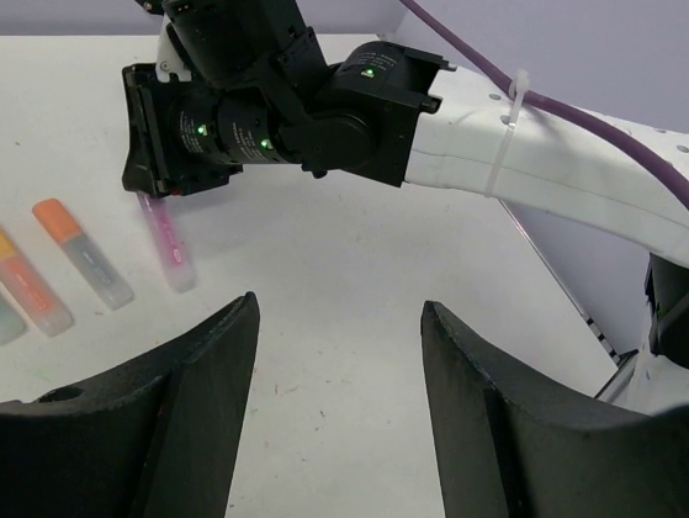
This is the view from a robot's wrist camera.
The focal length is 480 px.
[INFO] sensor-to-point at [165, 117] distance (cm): 35.6
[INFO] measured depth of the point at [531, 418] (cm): 6.2
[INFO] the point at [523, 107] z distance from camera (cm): 26.3
